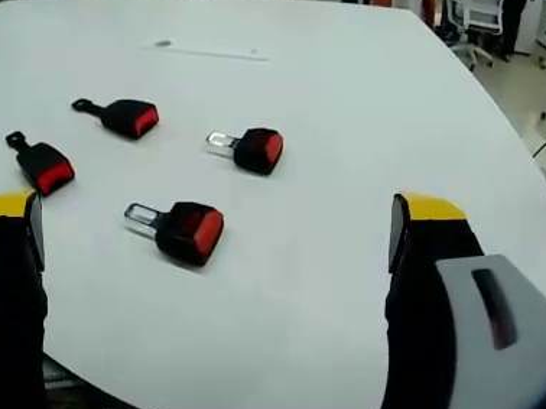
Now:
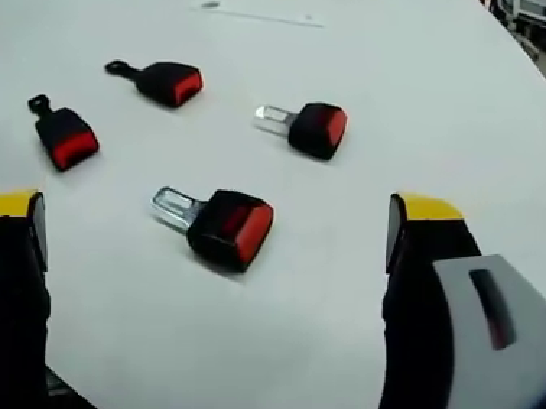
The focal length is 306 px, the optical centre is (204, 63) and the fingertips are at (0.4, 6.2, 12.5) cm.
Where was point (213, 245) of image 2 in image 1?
[176, 243]
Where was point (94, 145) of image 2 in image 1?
[70, 173]
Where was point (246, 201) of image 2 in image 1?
[200, 209]
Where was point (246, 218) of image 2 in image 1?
[201, 222]
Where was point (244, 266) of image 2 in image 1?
[203, 261]
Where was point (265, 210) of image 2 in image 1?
[216, 215]
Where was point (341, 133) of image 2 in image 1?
[278, 152]
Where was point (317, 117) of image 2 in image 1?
[257, 140]
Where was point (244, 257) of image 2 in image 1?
[203, 253]
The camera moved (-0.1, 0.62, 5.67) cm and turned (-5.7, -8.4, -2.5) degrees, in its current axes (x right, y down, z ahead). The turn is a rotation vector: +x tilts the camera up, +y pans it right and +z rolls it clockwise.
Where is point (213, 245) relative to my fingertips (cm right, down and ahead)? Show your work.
Same point in image 1: (176, 243)
Lens distortion: too large to triangulate
Depth by eye ≈ 17.4 cm
Right of the camera ≈ 0.6 cm
Down from the camera ≈ 11.9 cm
Offset = (right, down, depth) - fingertips = (0.6, 11.9, 17.4) - (0.4, 6.2, 12.5) = (0.2, 5.7, 4.9) cm
Between the fingers? no
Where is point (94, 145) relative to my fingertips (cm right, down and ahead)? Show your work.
Same point in image 1: (70, 173)
Lens distortion: too large to triangulate
Depth by eye ≈ 27.8 cm
Right of the camera ≈ -10.7 cm
Down from the camera ≈ 8.0 cm
Offset = (right, down, depth) - fingertips = (-10.7, 8.0, 27.8) - (0.4, 6.2, 12.5) = (-11.1, 1.8, 15.3) cm
Between the fingers? no
